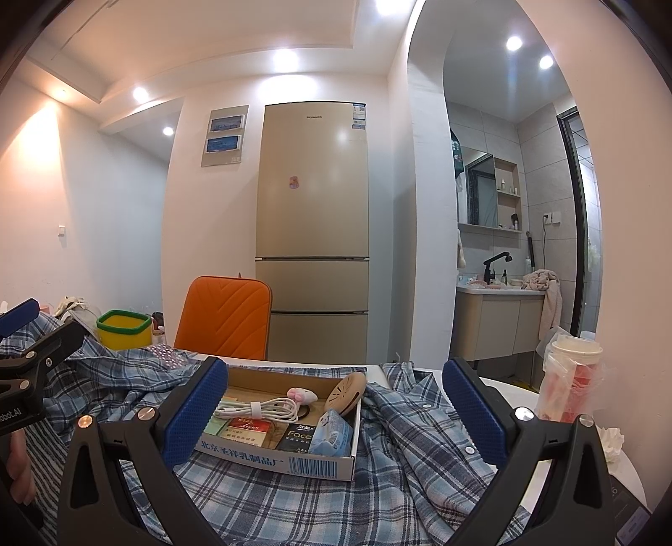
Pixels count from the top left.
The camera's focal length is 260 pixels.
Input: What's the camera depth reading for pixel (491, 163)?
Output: 158 cm
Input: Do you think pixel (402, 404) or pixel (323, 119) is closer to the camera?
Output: Pixel (402, 404)
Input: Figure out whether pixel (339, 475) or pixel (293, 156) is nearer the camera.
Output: Pixel (339, 475)
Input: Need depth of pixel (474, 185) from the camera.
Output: 162 cm
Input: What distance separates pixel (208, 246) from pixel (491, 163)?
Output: 220 cm
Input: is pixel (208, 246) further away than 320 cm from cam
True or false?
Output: False
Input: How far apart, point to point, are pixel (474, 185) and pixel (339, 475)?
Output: 198 cm
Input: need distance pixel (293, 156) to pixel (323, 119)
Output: 25 cm
